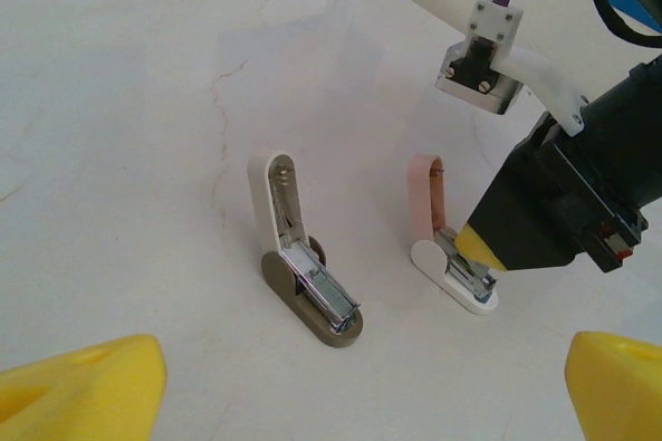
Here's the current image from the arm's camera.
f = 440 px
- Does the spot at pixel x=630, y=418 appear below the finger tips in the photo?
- Yes.
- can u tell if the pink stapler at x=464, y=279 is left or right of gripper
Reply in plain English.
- In this image, the pink stapler at x=464, y=279 sits on the gripper's right.
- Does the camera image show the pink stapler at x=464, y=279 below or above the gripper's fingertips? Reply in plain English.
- The pink stapler at x=464, y=279 appears above the gripper's fingertips in the camera image.
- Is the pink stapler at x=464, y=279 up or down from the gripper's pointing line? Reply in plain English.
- For pointing at the pink stapler at x=464, y=279, the required vertical shift in the tool frame is down.
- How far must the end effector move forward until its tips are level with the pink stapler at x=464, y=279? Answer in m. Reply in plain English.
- Counting only the direction the gripper points, the pink stapler at x=464, y=279 is ahead of the jaw tips by 0.166 metres.
